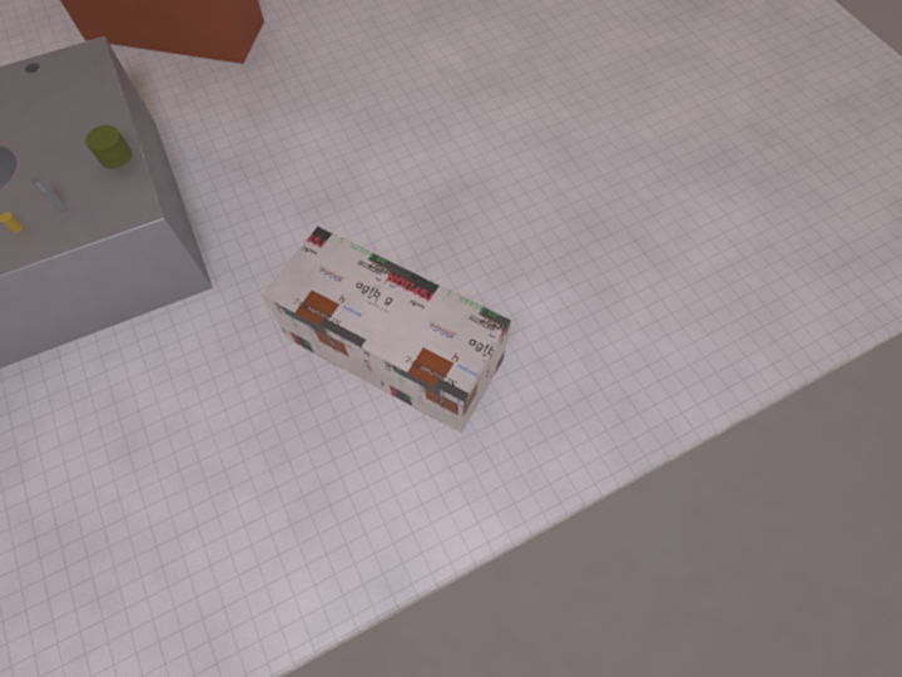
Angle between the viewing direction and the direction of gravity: 25°
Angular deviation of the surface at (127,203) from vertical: 90°
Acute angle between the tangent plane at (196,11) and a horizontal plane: 90°
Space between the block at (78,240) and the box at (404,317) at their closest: 63 millimeters
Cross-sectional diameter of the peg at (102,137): 18 millimeters
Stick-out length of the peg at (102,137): 15 millimeters
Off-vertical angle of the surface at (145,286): 0°
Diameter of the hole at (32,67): 9 millimeters
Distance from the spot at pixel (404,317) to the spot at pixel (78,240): 176 millimeters
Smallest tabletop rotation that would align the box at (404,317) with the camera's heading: 61°
